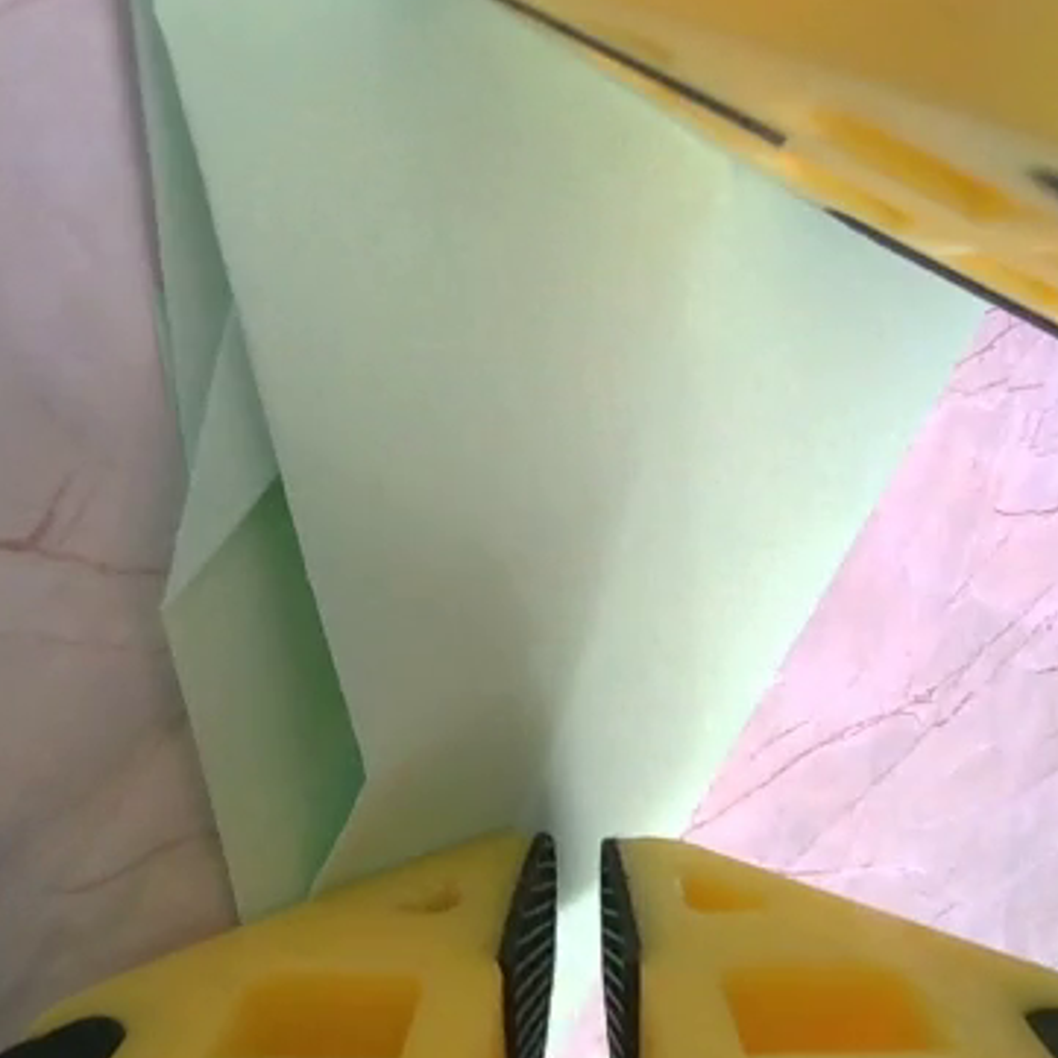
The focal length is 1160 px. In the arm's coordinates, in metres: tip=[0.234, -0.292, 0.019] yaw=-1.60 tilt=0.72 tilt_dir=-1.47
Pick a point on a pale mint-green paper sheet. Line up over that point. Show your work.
Pale mint-green paper sheet: pixel (520, 402)
Where the gripper would land: (538, 873)
Gap right in the image ≈ -0.002 m
Gap up in the image ≈ 0.042 m
Image right, in the arm's axes = (cos(yaw), sin(yaw)) = (cos(-1.60), sin(-1.60)) = (-0.029, -1.000)
Image up, in the arm's axes = (-sin(yaw), cos(yaw)) = (1.000, -0.029)
Move = gap right × image right + gap up × image up = -0.002 × (-0.029, -1.000) + 0.042 × (1.000, -0.029) = (0.042, 0.001) m
Goal = tip + move = (0.234, -0.292) + (0.042, 0.001) = (0.276, -0.291) m
Distance to move = √(0.042² + 0.001²) = 0.042 m
Lined up before the move (within 0.02 m)? 0.042 ≥ 0.02, so no
